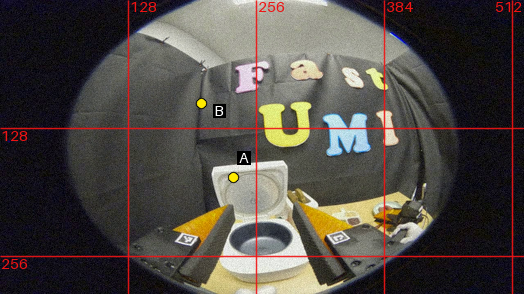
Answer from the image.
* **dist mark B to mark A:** 92.2 centimeters.
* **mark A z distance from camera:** 41.1 centimeters.
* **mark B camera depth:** 99.9 centimeters.
